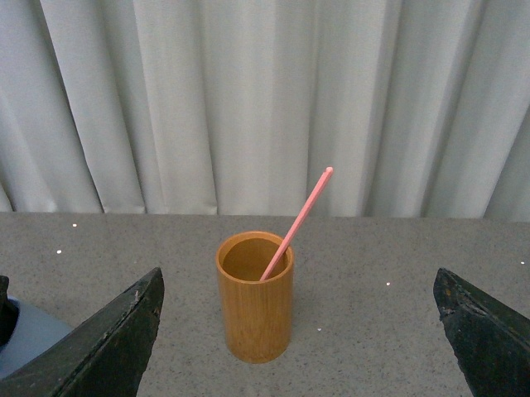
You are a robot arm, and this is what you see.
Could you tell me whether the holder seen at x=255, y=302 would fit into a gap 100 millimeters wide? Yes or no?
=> yes
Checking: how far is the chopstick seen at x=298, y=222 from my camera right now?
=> around 340 millimeters
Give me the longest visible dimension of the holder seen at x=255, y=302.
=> around 149 millimeters
